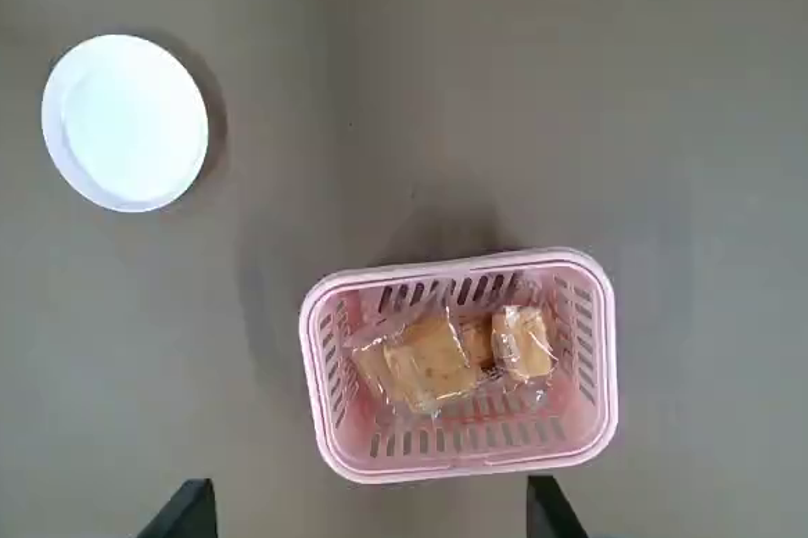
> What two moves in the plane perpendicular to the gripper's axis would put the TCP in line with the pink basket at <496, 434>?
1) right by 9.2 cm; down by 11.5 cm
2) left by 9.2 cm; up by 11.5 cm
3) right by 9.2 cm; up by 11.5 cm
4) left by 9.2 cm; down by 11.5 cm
1
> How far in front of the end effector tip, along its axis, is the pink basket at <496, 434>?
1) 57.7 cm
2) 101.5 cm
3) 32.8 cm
3
